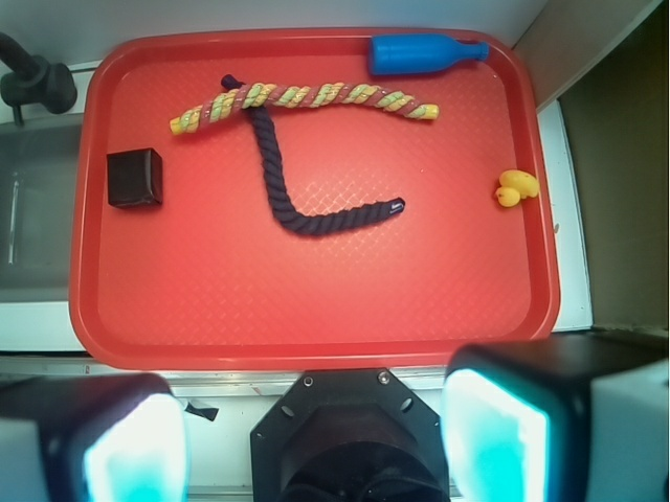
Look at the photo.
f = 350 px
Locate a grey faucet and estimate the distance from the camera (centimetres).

(x=37, y=77), 28 cm

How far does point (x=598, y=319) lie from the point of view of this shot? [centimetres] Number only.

29

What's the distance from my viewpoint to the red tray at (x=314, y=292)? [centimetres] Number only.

29

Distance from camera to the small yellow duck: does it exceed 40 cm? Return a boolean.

false

